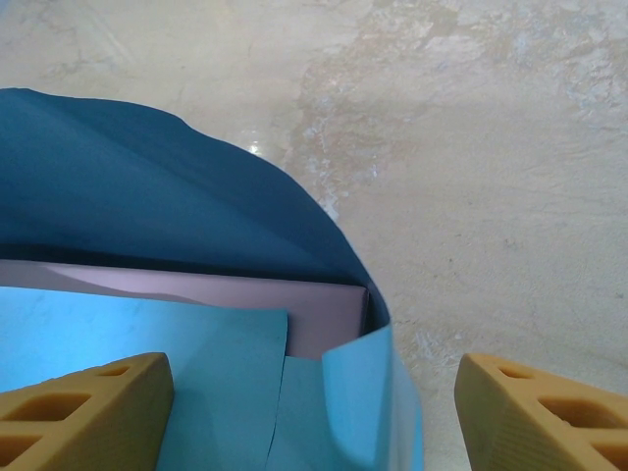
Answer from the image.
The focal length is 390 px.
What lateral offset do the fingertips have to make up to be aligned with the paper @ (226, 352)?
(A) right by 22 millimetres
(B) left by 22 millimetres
B
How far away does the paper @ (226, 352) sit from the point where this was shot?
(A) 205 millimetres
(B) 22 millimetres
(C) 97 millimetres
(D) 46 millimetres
C
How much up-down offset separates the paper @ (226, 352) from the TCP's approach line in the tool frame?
up by 2 millimetres
